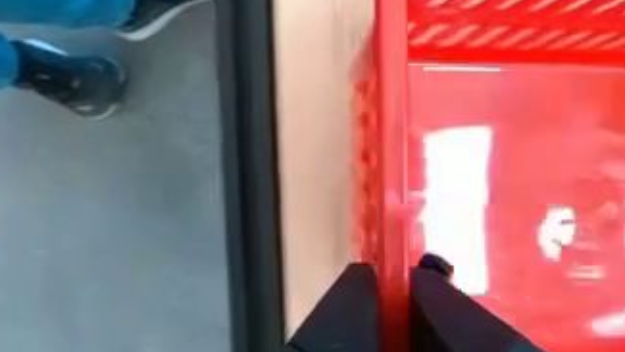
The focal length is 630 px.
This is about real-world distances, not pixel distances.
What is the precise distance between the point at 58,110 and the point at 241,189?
42.29 inches

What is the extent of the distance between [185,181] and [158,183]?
54 millimetres

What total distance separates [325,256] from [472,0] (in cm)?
11.3

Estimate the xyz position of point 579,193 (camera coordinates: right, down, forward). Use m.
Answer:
(0.083, 0.005, 0.192)

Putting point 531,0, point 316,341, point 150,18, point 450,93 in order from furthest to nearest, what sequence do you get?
point 150,18, point 450,93, point 531,0, point 316,341

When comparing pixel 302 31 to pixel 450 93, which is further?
pixel 302 31

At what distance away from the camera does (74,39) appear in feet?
3.84

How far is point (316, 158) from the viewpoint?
8.53 inches

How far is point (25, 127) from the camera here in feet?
3.98

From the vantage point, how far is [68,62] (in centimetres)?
111.2

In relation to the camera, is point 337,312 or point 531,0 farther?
point 531,0

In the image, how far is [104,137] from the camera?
1171 millimetres

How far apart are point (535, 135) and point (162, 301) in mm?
1069

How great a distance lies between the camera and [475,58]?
184 mm

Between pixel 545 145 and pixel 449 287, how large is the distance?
11.2cm

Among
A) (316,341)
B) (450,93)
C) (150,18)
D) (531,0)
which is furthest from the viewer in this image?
(150,18)

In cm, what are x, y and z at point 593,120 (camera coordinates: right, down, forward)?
(8.6, -1.7, 19.1)

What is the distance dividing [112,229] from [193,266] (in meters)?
0.17

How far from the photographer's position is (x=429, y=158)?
0.19 m

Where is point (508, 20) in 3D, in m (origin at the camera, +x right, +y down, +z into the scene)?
(0.046, -0.036, 0.145)

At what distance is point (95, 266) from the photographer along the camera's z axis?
1201mm

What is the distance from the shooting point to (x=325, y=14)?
0.695 feet

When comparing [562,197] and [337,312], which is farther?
[562,197]
